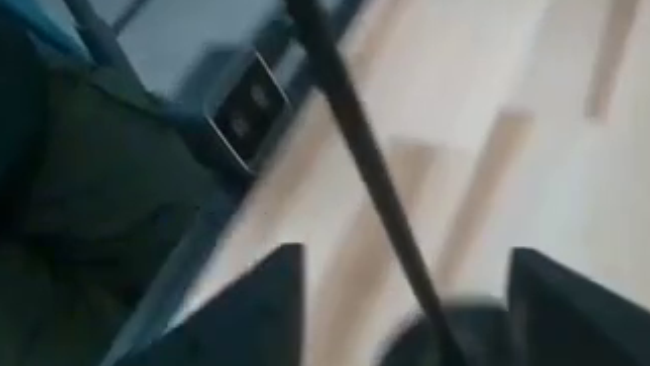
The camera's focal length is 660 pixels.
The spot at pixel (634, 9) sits 30.1 centimetres from the camera.
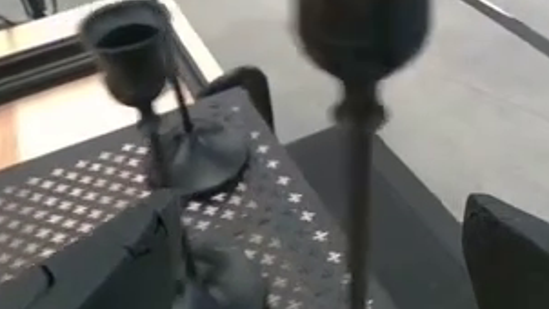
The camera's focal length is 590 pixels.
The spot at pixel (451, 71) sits 202.0 centimetres from the camera.
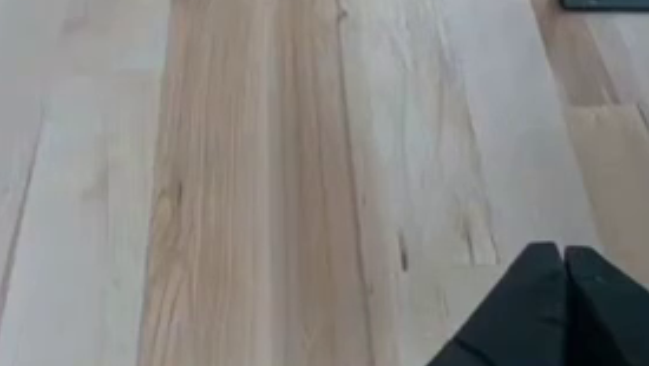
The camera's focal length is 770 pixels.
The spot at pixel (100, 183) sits 31.5 centimetres from the camera.
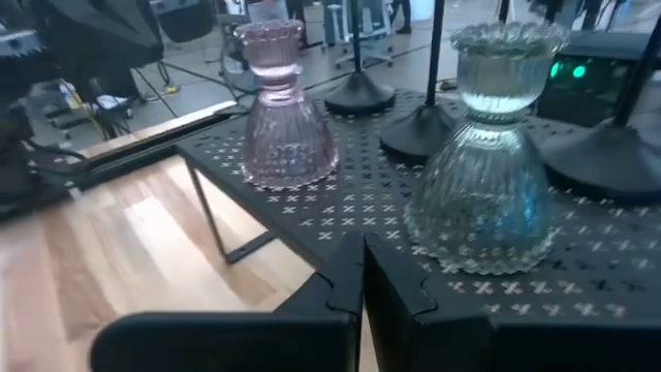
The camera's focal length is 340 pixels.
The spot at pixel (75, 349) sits 28.2 centimetres from the camera.
